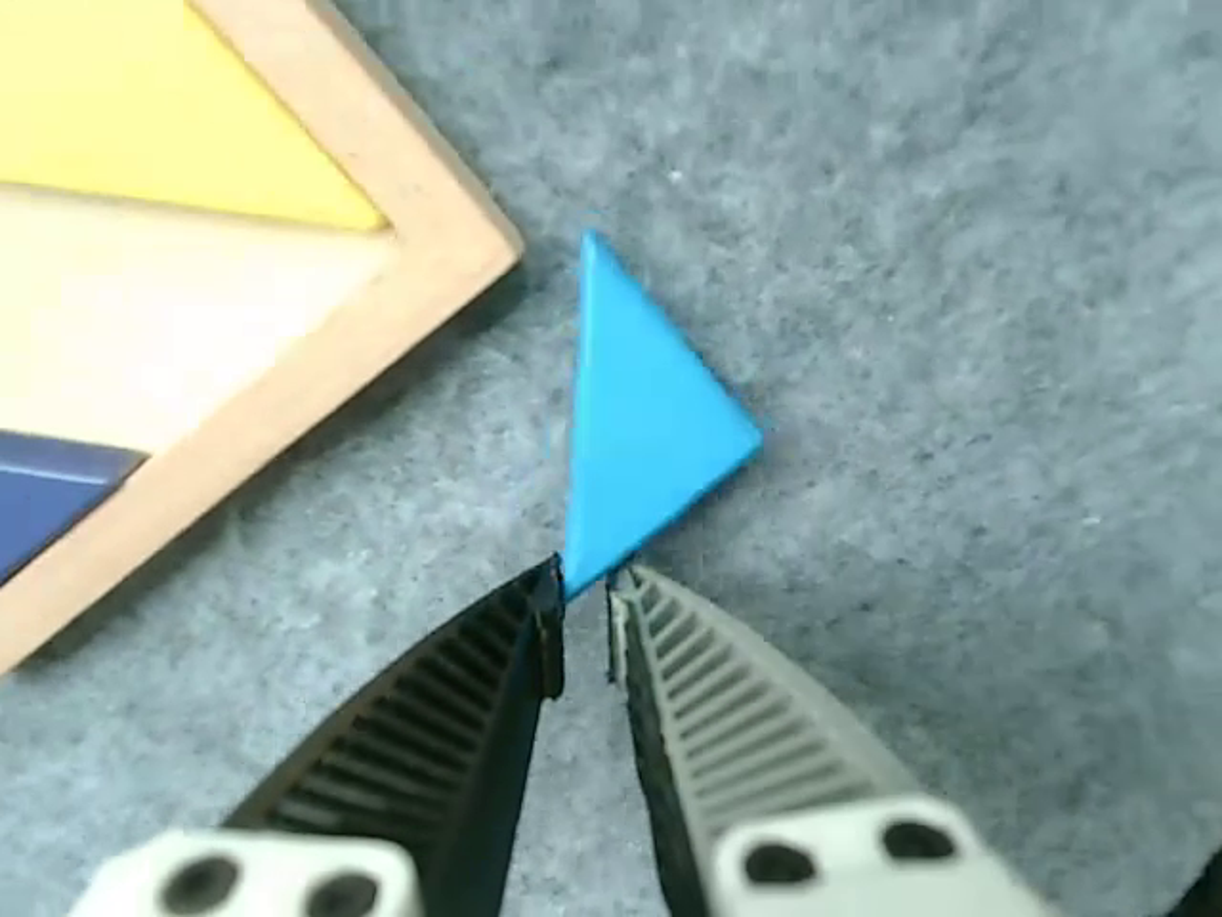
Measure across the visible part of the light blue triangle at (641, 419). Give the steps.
True size ~ 2.4 cm
Opposite edges: (572, 415), (757, 426)
Size in pixels = sqrt((757 - 572)**2 + (426 - 415)**2) = 185 px
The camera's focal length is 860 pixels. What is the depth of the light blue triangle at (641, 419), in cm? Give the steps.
Depth = focal length * true size / size in pixels = 860 * 2.4 / 185 = 11.2 cm
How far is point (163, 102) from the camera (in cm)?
9.3
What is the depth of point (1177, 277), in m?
0.108
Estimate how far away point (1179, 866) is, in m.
0.158
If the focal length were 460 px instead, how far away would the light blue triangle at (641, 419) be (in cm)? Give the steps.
Depth = focal length * true size / size in pixels = 460 * 2.4 / 185 = 6.0 cm
